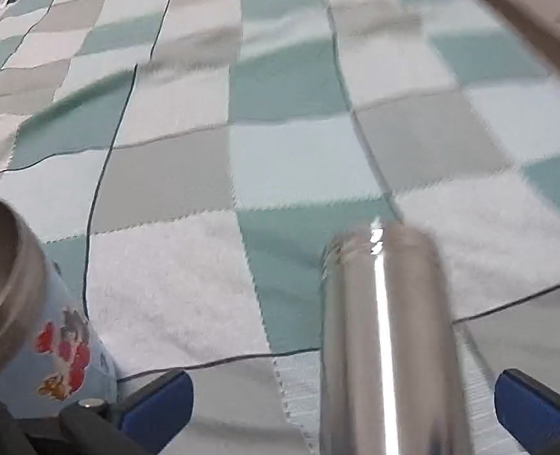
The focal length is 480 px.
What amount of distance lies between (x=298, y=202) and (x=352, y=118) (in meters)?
0.10

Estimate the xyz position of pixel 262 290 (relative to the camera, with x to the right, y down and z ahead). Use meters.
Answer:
(-0.010, 0.034, 0.254)

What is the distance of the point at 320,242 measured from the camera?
0.907ft

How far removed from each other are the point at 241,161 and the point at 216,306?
0.12 metres

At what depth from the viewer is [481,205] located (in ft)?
0.93

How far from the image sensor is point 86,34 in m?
0.53

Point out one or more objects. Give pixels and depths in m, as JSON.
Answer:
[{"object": "plain steel cup", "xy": [389, 361], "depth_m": 0.174}]

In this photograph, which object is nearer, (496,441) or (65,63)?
(496,441)

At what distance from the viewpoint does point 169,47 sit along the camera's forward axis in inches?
18.52

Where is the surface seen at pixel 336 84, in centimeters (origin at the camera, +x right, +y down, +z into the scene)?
(4.6, -12.3, 39.3)

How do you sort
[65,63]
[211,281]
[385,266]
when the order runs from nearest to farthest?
[385,266] < [211,281] < [65,63]

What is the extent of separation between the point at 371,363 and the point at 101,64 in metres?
0.43

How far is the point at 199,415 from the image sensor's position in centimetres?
20.7

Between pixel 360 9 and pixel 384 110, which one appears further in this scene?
pixel 360 9

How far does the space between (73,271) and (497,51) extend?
16.69 inches

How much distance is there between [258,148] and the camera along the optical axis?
34.2 cm

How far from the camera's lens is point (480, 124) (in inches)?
13.33

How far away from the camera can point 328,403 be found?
18.2cm
